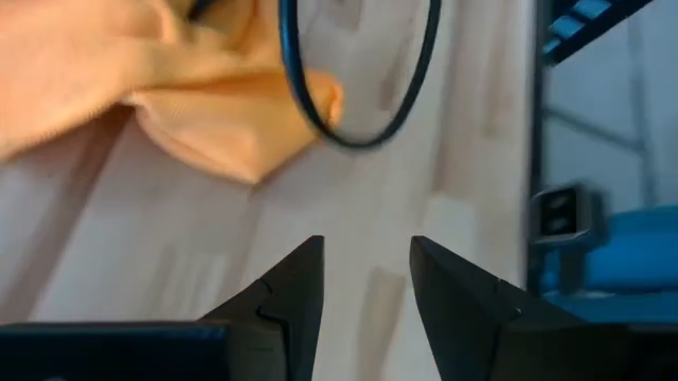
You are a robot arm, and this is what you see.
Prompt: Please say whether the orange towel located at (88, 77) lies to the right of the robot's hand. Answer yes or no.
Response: no

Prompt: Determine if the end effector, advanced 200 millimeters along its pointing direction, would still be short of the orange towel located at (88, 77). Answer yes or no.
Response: no

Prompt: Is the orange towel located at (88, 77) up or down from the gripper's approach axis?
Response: up

